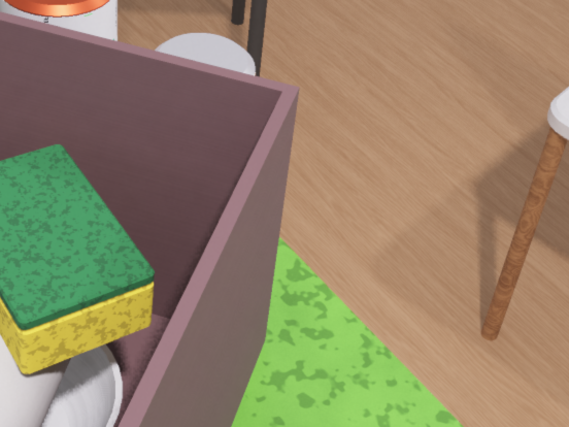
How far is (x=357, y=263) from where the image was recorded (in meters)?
1.86

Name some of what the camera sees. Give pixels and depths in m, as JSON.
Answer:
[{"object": "sponge", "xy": [44, 256], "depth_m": 0.447}]

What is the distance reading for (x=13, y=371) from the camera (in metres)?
0.45

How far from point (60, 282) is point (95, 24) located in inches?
8.25

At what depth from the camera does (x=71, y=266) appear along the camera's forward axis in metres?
0.44

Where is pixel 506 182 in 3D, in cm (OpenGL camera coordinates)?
(42.2, 6.0, -206.5)

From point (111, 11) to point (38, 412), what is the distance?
0.25 metres

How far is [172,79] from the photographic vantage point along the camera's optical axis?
0.48 m

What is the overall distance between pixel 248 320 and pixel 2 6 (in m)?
0.23

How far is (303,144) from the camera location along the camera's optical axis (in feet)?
6.84

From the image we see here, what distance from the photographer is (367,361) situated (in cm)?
58.5

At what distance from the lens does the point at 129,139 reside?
0.51 meters

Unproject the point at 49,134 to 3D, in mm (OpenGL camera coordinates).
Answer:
(-113, 38, -524)

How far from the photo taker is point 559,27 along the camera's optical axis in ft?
8.16
